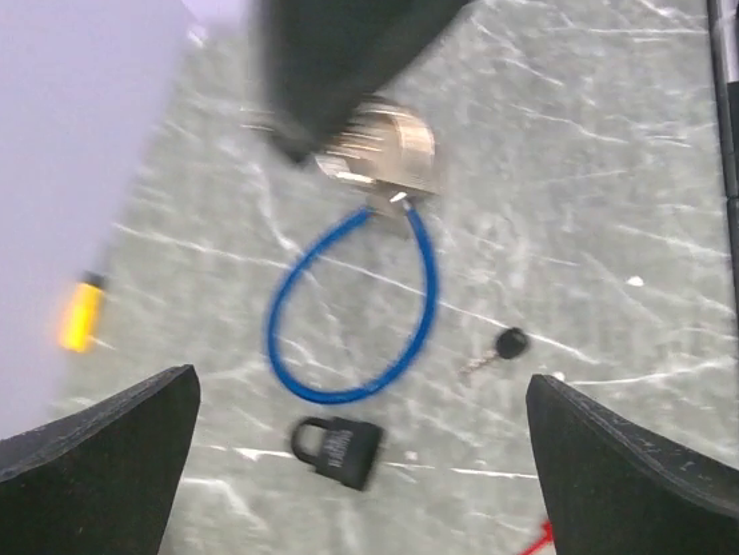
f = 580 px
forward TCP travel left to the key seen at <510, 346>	22 centimeters
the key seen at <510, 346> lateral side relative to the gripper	Right
